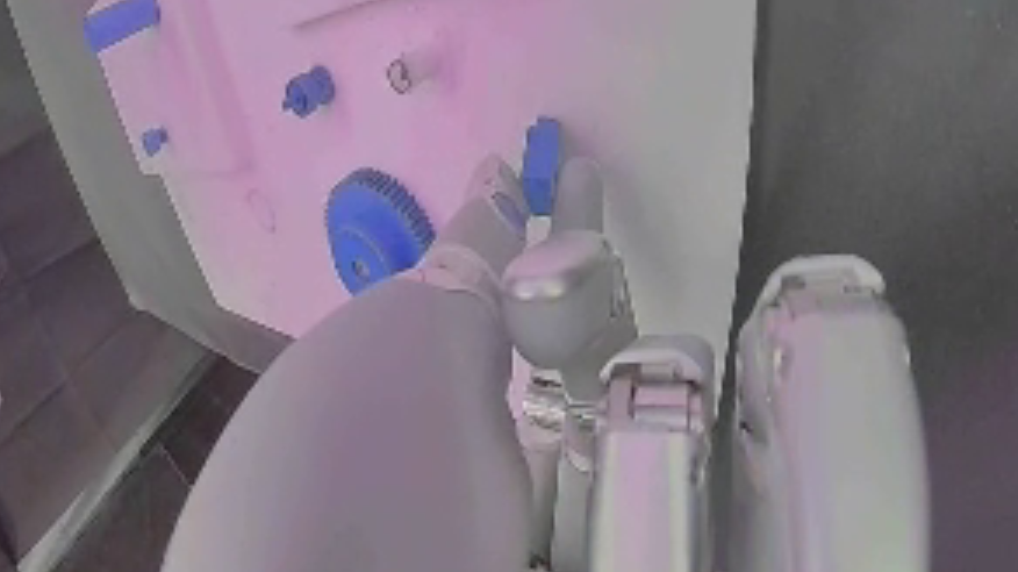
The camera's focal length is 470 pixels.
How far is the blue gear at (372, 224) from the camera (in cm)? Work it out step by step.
Real span: about 4.1 cm
Edge pixels: (331, 245), (416, 203)
Span in the image = sqrt((416 - 331)^2 + (245 - 203)^2) = 95 px
Depth = focal length * real span / span in the image = 470 * 4.1 / 95 = 20.3 cm
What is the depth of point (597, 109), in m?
0.133
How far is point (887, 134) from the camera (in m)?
0.096
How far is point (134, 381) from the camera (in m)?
1.146
